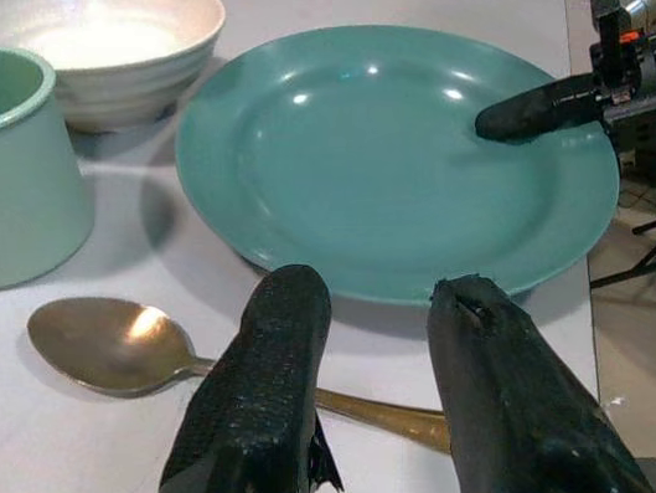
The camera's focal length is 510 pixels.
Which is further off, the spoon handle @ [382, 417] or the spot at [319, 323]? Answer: Of the two, the spoon handle @ [382, 417] and the spot at [319, 323], the farther is the spoon handle @ [382, 417].
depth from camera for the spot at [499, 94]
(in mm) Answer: The distance between the lens and the spot at [499, 94] is 328 mm.
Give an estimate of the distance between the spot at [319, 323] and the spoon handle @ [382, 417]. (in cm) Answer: Going straight from the spot at [319, 323] to the spoon handle @ [382, 417] covers 12.7 cm.
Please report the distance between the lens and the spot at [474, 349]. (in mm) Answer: Looking through the camera, the spot at [474, 349] is about 76 mm away.
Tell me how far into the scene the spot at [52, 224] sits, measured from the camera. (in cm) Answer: From the lens, the spot at [52, 224] is about 22.9 cm away.
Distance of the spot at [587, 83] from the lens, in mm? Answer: Seen from the camera, the spot at [587, 83] lies at a depth of 279 mm.
